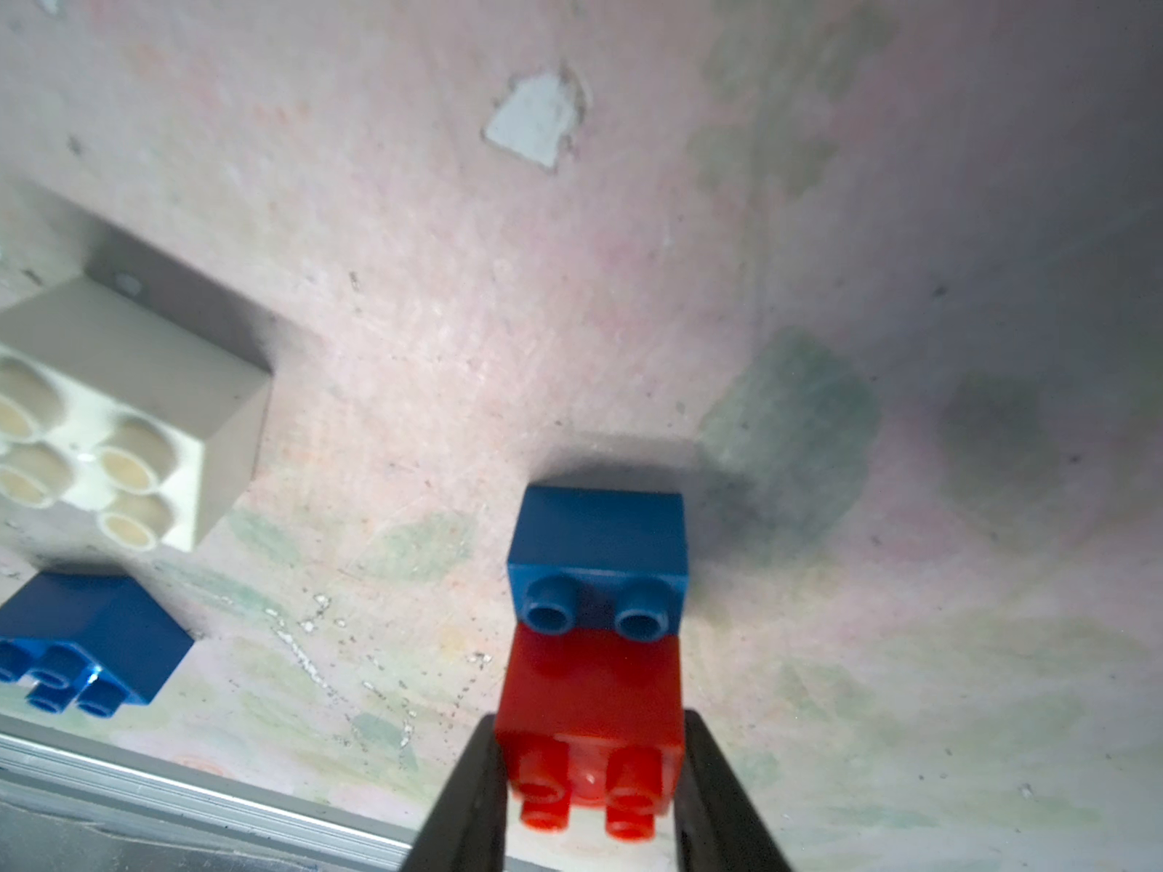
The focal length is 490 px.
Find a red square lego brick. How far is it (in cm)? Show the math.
Pixel: (587, 728)
Edges: (495, 724), (683, 741)
Span in pixels = sqrt((683 - 495)^2 + (741 - 724)^2) = 189 px
Physical span: about 3.2 cm
Depth = focal length * physical span / span in pixels = 490 * 3.2 / 189 = 8.3 cm
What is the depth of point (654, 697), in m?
0.086
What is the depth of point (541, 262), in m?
0.074
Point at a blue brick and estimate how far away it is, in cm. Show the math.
Pixel: (597, 558)
Edges: (508, 558), (688, 569)
Span in pixels = sqrt((688 - 508)^2 + (569 - 558)^2) = 180 px
Physical span: about 3.1 cm
Depth = focal length * physical span / span in pixels = 490 * 3.1 / 180 = 8.4 cm
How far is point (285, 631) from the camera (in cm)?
14.8
